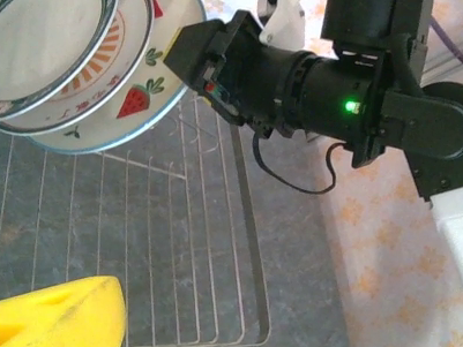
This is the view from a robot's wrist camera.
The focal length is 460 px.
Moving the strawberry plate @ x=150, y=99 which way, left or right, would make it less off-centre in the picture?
right

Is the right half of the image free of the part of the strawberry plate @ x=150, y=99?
yes

